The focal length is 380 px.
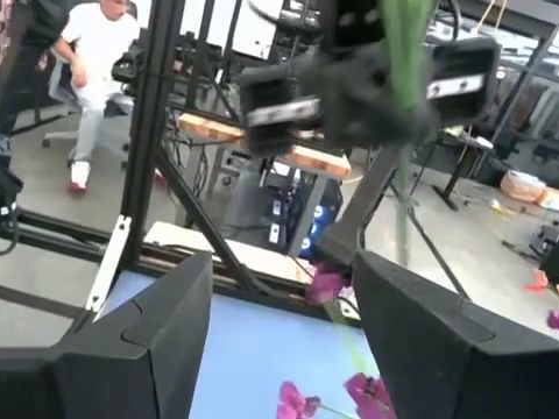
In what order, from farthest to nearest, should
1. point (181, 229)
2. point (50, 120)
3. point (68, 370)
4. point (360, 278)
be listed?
point (50, 120), point (181, 229), point (360, 278), point (68, 370)

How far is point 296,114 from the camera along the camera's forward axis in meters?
0.258

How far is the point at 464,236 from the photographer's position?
3.708 meters

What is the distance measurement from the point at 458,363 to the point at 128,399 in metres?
0.052

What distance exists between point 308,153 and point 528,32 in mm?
4331

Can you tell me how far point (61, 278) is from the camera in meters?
1.727

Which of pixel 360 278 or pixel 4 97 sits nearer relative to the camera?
pixel 360 278

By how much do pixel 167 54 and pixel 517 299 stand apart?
3.182 m

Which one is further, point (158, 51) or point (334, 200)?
point (334, 200)

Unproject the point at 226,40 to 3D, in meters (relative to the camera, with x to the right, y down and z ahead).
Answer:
(-0.346, -1.103, 2.433)

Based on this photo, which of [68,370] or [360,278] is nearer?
[68,370]

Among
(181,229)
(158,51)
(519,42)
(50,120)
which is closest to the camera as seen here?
(158,51)

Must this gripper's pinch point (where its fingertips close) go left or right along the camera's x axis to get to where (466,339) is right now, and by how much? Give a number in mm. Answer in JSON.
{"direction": "right", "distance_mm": 26}

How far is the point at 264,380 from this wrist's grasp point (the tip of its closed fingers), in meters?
0.485

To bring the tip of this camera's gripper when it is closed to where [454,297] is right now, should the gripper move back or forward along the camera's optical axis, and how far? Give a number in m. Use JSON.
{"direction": "back", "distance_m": 0.032}

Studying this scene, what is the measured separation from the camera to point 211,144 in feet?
5.559

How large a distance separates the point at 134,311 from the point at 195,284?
0.64 inches

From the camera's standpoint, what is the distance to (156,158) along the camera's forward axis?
571 millimetres

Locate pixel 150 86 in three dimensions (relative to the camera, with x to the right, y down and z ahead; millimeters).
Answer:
(-183, -174, 525)

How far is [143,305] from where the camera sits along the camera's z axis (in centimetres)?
7.0

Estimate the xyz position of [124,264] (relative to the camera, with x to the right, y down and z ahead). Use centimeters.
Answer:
(-26.8, 9.5, 63.8)

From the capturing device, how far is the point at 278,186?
273.4 centimetres

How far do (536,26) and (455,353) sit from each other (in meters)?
5.637

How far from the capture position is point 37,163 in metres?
2.572

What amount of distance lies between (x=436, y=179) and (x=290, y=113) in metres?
5.065

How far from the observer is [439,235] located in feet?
11.700

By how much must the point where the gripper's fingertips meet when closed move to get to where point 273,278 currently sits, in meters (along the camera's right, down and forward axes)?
(-0.017, 0.115, 0.619)
